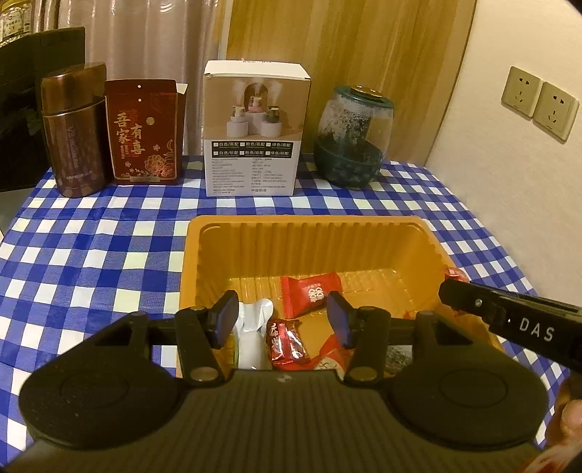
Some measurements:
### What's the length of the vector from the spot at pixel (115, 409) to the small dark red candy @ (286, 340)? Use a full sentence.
The spot at pixel (115, 409) and the small dark red candy @ (286, 340) sit about 0.197 m from each other.

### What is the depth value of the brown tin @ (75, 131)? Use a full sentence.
The camera sees the brown tin @ (75, 131) at a depth of 0.276 m.

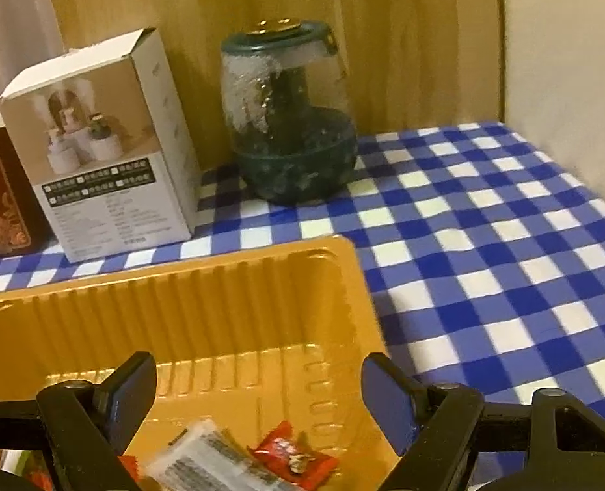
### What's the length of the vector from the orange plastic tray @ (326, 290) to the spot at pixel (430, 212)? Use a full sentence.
The orange plastic tray @ (326, 290) and the spot at pixel (430, 212) sit about 0.178 m from each other.

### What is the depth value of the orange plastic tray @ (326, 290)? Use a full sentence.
The camera sees the orange plastic tray @ (326, 290) at a depth of 0.299 m.

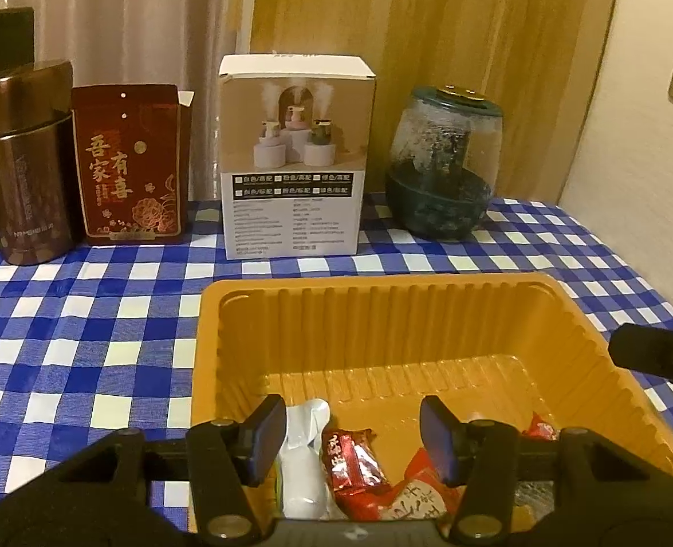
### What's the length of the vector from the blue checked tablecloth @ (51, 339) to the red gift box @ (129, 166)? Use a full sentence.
The blue checked tablecloth @ (51, 339) and the red gift box @ (129, 166) sit about 0.173 m from each other.

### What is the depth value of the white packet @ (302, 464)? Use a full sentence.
The camera sees the white packet @ (302, 464) at a depth of 0.214 m.

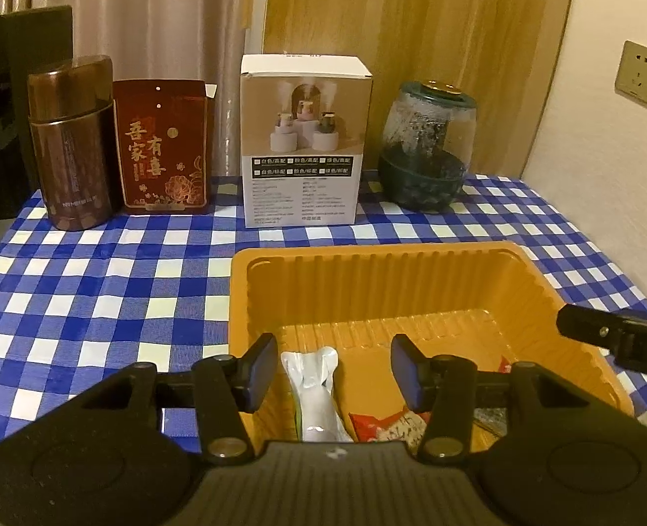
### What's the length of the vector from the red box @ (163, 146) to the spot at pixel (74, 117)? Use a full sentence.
The red box @ (163, 146) and the spot at pixel (74, 117) sit about 0.112 m from each other.

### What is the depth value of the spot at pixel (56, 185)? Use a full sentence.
The camera sees the spot at pixel (56, 185) at a depth of 0.336 m.

